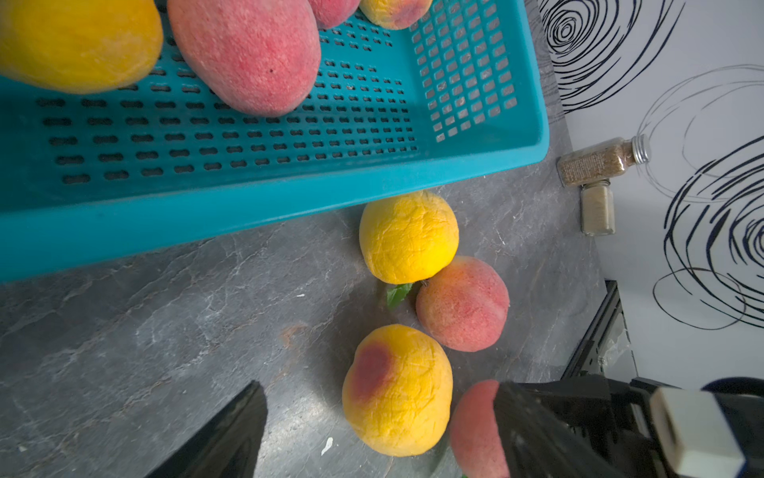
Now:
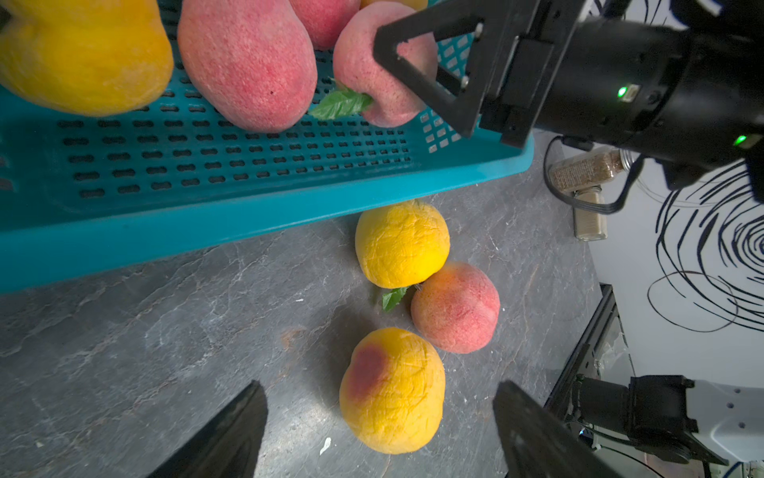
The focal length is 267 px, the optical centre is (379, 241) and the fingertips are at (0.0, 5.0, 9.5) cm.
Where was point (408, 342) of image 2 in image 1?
[415, 341]
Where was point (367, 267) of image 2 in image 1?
[371, 262]
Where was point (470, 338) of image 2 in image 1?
[478, 337]
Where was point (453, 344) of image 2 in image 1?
[461, 342]
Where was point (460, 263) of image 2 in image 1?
[468, 258]
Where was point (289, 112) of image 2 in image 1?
[290, 94]
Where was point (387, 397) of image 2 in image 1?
[393, 399]
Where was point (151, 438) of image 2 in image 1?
[143, 440]
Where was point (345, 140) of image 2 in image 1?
[349, 126]
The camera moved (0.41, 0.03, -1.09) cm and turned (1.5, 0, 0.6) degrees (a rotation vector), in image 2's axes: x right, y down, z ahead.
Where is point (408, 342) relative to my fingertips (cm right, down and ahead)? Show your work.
Match in image 1: (415, 341)
Lens distortion: small
Without the rotation = (415, 341) rotated by (-1.5, 0, -0.6) degrees = (416, 349)
Parallax in x = 416 - 408 = 8 px, too small to triangulate
Estimated depth: about 19.2 cm
Right of the camera: about 2.1 cm
Down from the camera: about 6.8 cm
From the fingertips = (right, down, depth) - fingertips = (2.1, 6.8, 19.2) - (0.0, 5.0, 9.5) = (2.1, 1.8, 9.7) cm
Between the fingers? no
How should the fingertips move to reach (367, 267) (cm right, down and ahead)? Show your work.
Match in image 1: (371, 262)
Lens distortion: small
Without the rotation = (371, 262) rotated by (-1.5, 0, -0.6) degrees = (371, 269)
Parallax in x = 371 - 367 = 4 px, too small to triangulate
Estimated depth: about 21.0 cm
Right of the camera: about -1.0 cm
Down from the camera: about 1.9 cm
From the fingertips = (right, down, depth) - fingertips = (-1.0, 1.9, 21.0) - (0.0, 5.0, 9.5) = (-1.0, -3.1, 11.5) cm
Between the fingers? no
